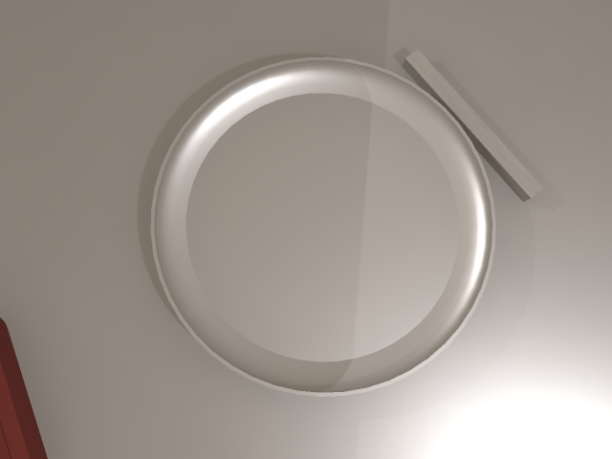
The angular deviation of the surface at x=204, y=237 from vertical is 90 deg.
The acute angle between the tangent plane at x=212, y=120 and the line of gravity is 60 deg.
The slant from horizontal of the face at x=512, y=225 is 0 deg.
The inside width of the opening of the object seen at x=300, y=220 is 8 inches.
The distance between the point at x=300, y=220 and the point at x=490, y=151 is 5 inches.
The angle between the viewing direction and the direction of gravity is 10 deg.
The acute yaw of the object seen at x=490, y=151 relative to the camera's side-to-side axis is 51 deg.
